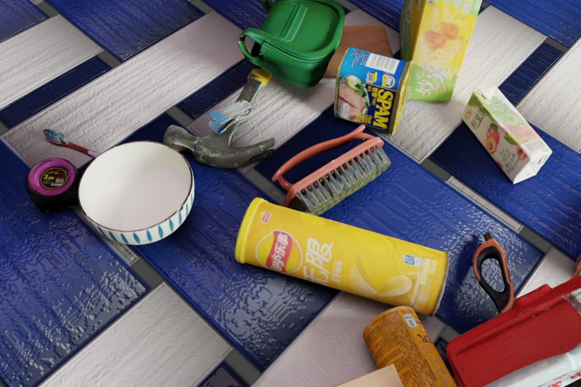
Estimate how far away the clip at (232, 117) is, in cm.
68.8
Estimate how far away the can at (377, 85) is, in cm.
72.0
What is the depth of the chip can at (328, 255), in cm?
59.5
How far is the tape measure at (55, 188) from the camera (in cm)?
63.3
